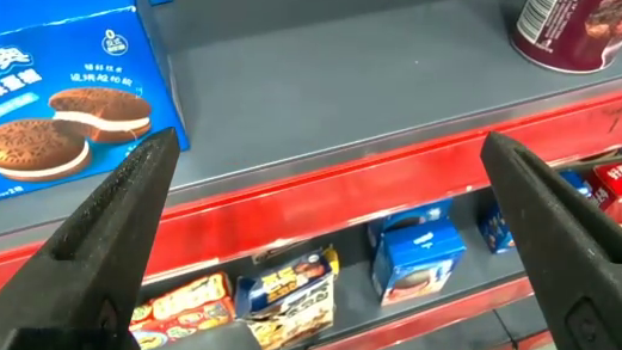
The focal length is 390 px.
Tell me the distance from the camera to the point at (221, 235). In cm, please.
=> 21.5
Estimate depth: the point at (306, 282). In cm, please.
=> 43.2
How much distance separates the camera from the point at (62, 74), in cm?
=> 16.5
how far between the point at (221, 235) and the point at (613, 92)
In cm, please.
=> 25.6
